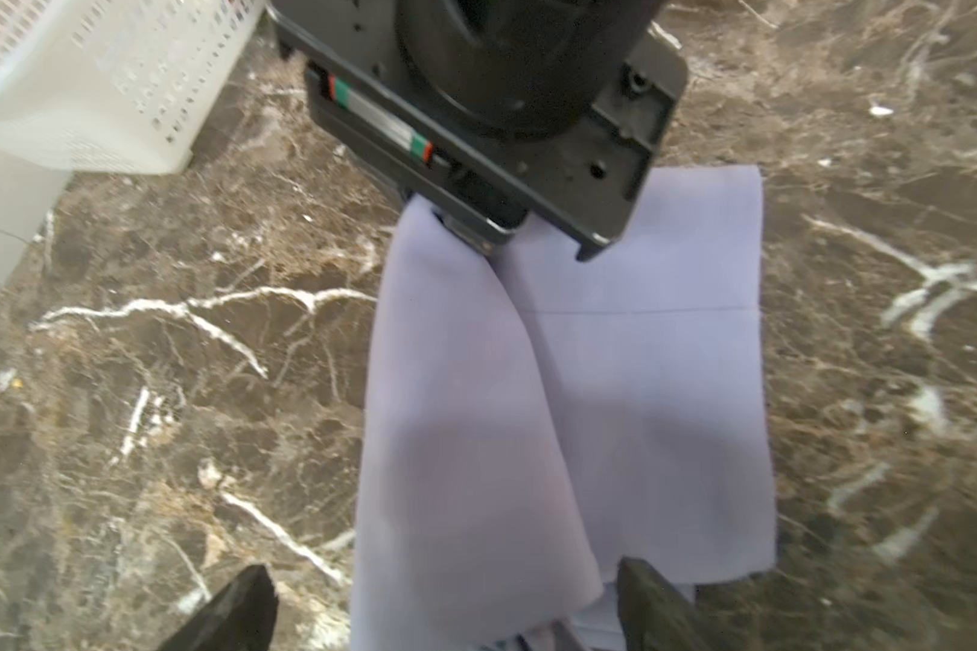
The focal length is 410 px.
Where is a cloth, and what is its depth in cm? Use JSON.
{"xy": [635, 452], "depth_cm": 15.7}
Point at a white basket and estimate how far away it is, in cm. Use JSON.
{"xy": [79, 79], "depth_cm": 23.1}
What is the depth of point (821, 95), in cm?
18.3
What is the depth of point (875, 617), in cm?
12.5
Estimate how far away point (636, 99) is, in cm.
11.5
